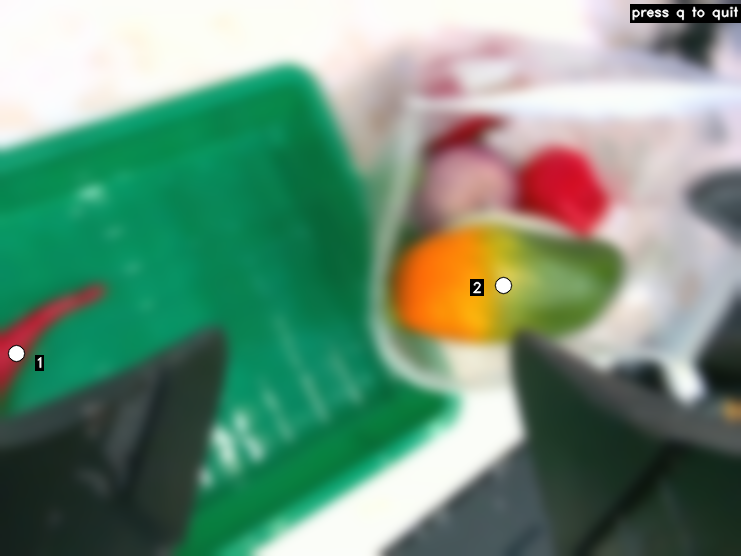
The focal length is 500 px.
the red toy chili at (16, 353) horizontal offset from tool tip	left 19.7 cm
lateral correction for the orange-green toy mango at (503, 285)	right
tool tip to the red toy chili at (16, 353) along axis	6.6 cm
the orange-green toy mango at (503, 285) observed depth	23.7 cm
